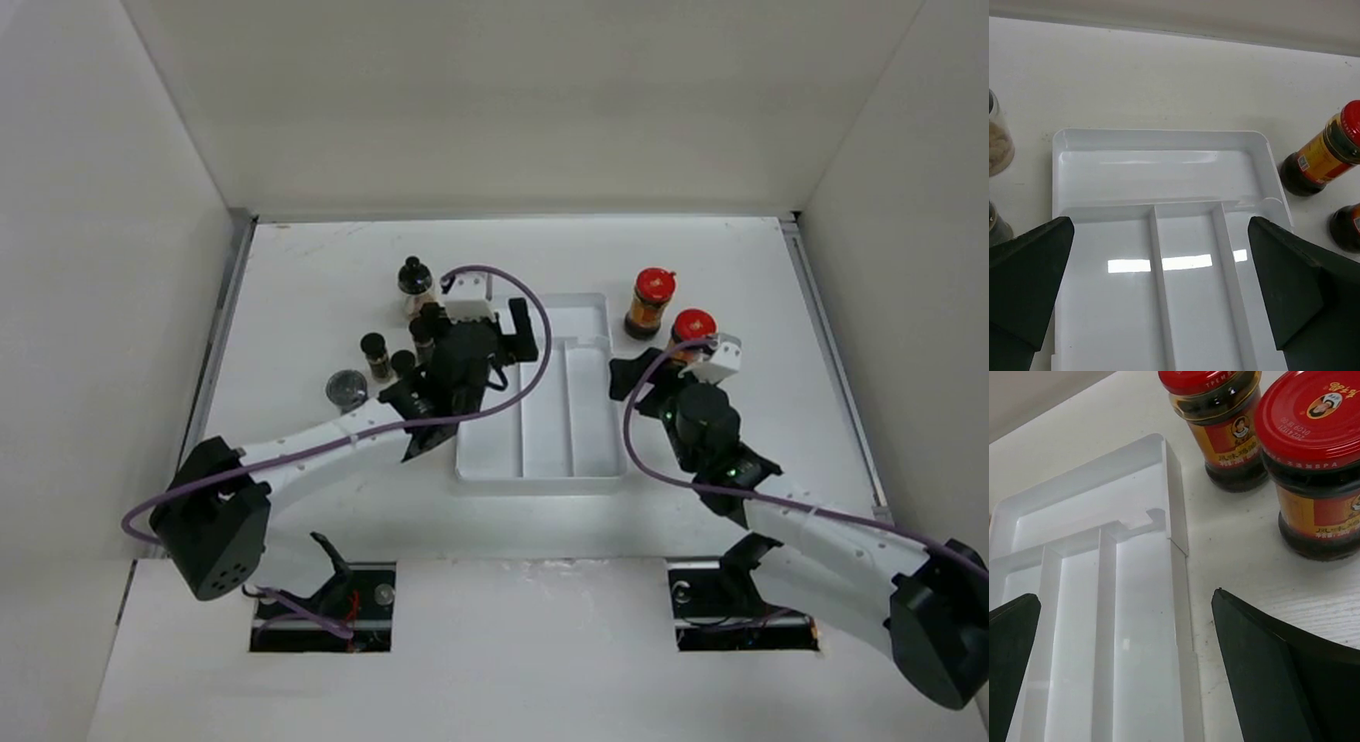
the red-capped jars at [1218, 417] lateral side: right
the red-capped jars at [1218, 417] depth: 8.5 inches
